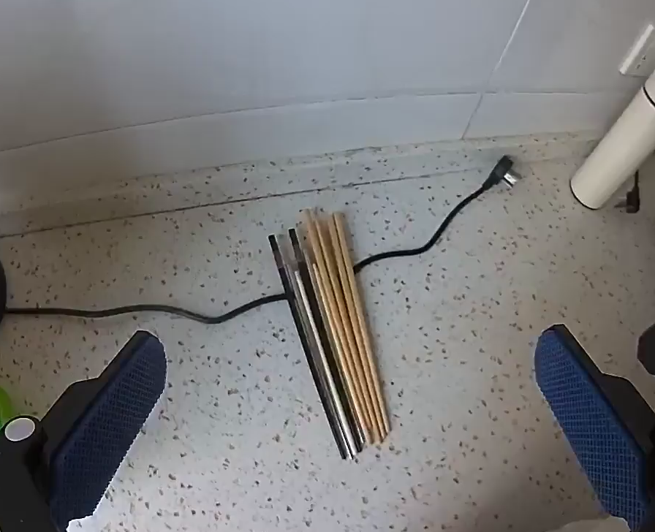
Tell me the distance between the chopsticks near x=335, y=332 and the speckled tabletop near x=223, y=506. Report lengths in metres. I get 0.207m.
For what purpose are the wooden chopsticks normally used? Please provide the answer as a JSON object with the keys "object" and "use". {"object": "wooden chopsticks", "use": "picking up and eating food"}
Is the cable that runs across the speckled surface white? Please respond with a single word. No
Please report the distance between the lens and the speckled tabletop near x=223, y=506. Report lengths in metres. Around 0.371m.
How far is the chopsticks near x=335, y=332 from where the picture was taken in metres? 0.447m or so.
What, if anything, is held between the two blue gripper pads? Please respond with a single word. Nothing
